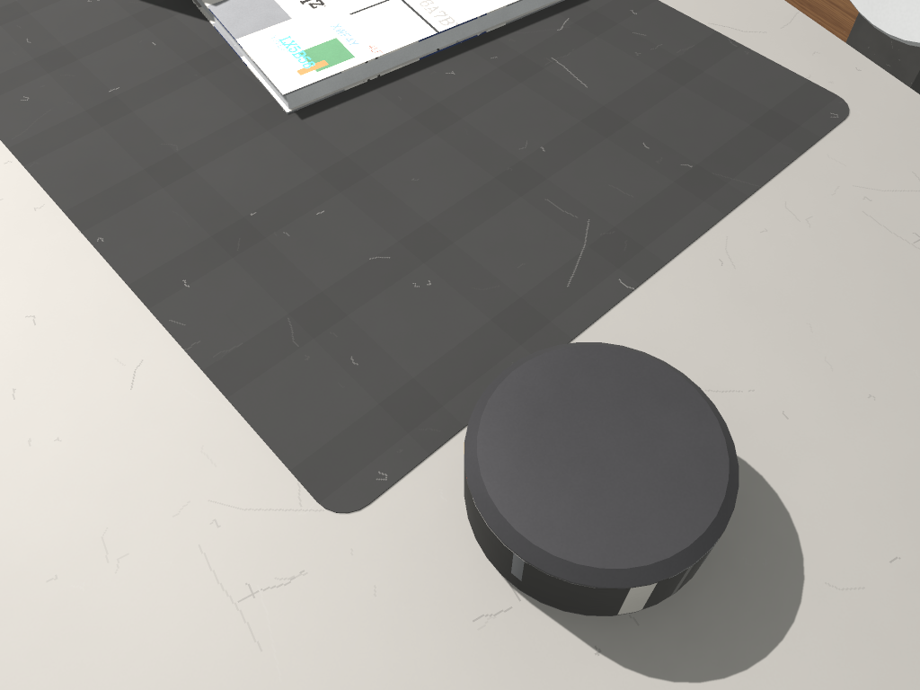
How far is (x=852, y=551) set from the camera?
0.263m

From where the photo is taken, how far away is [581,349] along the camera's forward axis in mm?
268

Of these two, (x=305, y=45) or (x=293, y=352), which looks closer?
(x=293, y=352)

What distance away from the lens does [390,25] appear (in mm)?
414

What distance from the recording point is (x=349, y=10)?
1.387 feet

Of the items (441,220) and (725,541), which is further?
(441,220)

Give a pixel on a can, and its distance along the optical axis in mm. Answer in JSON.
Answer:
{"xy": [597, 477], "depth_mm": 241}

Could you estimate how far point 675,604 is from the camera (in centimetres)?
25.4

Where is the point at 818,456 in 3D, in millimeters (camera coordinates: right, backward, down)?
(126, -283, 39)

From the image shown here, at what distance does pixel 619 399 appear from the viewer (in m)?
0.257

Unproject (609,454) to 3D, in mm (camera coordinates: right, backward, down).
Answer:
(46, -245, 33)

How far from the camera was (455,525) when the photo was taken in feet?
0.885

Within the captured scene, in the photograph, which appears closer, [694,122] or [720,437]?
[720,437]

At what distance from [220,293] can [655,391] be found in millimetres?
179

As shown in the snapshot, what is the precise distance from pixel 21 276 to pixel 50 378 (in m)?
0.058

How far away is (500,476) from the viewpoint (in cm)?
24.1

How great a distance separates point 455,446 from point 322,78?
0.206 m

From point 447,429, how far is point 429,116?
17.4cm
